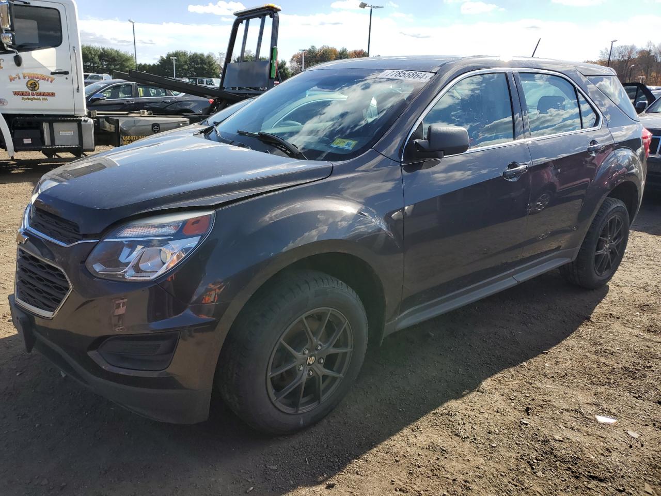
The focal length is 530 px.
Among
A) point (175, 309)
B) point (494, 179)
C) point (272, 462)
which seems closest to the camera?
point (175, 309)

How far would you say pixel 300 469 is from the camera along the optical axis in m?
2.44

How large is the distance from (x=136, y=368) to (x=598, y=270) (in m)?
3.99

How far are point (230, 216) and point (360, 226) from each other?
0.66m

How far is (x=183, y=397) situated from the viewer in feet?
7.23

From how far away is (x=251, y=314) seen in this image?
229cm

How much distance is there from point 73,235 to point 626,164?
4.07 meters

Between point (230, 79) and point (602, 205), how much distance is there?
7.66 metres

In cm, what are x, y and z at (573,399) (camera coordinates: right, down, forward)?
(142, 88, 307)

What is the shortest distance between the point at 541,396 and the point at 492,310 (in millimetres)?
1237

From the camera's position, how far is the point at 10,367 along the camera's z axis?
3096 millimetres

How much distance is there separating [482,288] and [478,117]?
1.10 metres

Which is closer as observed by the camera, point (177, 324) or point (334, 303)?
point (177, 324)

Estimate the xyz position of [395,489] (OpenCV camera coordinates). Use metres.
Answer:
(0.29, 1.07, 2.34)

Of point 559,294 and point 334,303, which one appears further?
point 559,294

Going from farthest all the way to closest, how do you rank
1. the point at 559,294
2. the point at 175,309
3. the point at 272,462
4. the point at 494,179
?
the point at 559,294, the point at 494,179, the point at 272,462, the point at 175,309

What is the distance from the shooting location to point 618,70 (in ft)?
230

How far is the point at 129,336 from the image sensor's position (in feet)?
6.94

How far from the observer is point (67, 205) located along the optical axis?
2.33m

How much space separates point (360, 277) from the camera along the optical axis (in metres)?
2.77

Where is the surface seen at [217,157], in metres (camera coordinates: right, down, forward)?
(-0.59, -0.47, 2.75)

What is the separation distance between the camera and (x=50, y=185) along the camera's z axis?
2.61 meters
